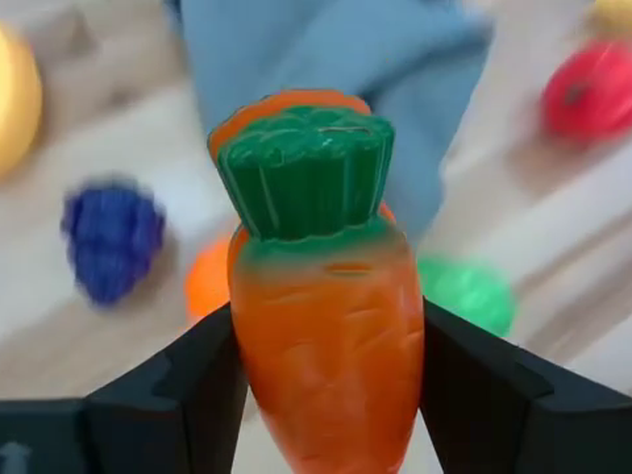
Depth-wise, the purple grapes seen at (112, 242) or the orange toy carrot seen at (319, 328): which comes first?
The orange toy carrot

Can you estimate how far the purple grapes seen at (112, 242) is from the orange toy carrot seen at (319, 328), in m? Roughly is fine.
~0.16 m

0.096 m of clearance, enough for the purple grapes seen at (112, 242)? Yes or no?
Yes

